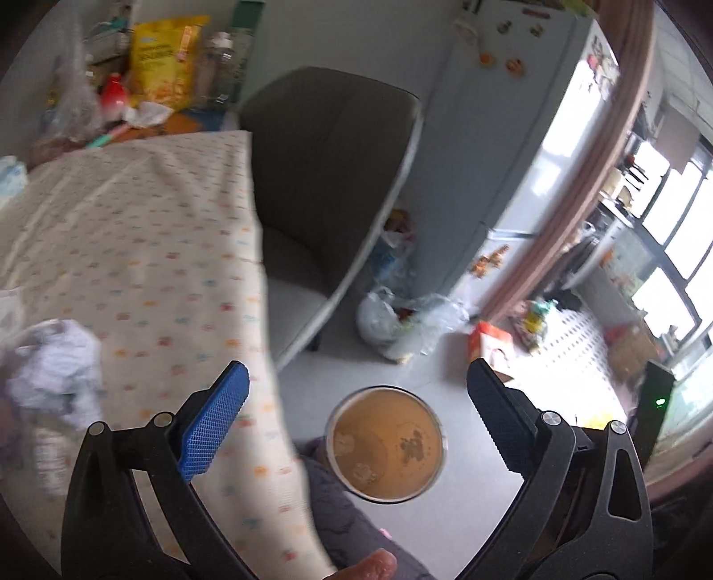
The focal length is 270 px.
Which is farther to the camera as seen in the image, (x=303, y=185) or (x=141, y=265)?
(x=303, y=185)

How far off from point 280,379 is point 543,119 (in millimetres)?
1190

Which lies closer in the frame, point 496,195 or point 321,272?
point 321,272

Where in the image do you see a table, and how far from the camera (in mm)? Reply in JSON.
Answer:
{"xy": [134, 250], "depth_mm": 195}

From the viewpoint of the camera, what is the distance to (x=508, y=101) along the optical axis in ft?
2.03

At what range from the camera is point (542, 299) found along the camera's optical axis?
1.60 metres

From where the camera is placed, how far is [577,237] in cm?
110.9

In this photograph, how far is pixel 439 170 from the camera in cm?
96.5

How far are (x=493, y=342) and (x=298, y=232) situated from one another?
97.6 cm

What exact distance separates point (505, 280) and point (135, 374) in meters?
1.34

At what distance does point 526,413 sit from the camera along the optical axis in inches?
2.69

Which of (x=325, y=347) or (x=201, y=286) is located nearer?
(x=201, y=286)

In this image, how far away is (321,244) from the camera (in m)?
0.68

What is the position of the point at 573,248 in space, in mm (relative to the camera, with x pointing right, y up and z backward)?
(1259, 214, -1208)

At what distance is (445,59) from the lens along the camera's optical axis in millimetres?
759

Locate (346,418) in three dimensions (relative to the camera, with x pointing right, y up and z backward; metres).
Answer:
(-0.023, -0.325, -0.617)

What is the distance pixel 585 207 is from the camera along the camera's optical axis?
83.7 cm

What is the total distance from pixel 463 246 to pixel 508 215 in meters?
0.21
